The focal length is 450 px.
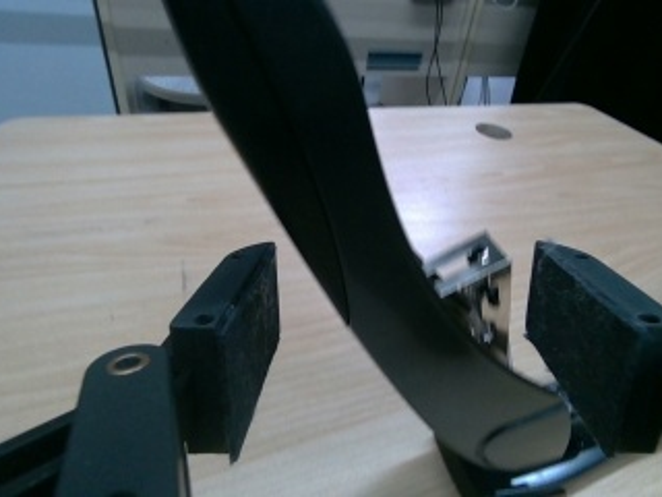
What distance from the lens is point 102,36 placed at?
1238 millimetres

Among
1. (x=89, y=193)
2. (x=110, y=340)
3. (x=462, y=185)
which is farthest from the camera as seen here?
(x=462, y=185)

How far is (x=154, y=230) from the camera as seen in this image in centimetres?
35.1

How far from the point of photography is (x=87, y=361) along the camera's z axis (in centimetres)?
25.6

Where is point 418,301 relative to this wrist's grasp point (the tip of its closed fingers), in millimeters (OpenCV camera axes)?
(3, 4, -13)

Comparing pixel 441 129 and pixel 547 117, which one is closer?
pixel 441 129

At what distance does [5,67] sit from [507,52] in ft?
5.342

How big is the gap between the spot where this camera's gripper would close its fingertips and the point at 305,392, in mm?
159

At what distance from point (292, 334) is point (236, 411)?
20.9 centimetres

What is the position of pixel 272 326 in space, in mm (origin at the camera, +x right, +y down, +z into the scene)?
(-13, 17, 98)

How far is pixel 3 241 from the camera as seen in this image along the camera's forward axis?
326 millimetres

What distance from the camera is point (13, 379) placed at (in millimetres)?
243

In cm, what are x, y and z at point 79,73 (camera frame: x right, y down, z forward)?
(-68.6, -47.9, 126.6)

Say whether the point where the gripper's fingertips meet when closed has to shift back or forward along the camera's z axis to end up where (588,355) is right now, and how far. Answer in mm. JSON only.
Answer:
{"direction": "back", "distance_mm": 35}

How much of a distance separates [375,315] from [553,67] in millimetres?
1569

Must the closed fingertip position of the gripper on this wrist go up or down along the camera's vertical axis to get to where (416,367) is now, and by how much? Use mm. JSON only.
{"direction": "down", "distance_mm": 23}

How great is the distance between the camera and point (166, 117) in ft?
1.665

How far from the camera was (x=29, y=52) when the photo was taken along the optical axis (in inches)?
47.08

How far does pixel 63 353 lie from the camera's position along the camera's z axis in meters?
0.258

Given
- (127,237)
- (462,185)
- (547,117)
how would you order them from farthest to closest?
(547,117)
(462,185)
(127,237)

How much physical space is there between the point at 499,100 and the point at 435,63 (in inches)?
15.15

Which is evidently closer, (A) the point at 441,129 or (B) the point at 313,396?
(B) the point at 313,396

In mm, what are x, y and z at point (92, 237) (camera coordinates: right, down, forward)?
(-174, -8, 338)

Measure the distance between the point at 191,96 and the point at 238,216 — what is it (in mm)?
1652

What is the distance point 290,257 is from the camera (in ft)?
1.113

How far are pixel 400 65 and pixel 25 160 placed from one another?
4.752ft

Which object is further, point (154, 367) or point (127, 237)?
point (127, 237)
